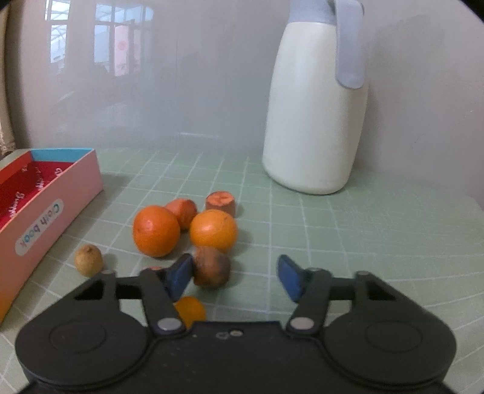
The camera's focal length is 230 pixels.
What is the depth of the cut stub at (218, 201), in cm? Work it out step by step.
Physical size ≈ 3.0 cm
Opposite edges: (206, 198), (235, 205)
Size in pixels = sqrt((235 - 206)^2 + (205 - 198)^2) = 30 px
Depth = focal length * physical size / size in pixels = 230 * 3.0 / 30 = 23.0 cm
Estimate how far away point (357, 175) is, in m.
0.34
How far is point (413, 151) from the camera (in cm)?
32.7
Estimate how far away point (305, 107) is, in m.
0.22
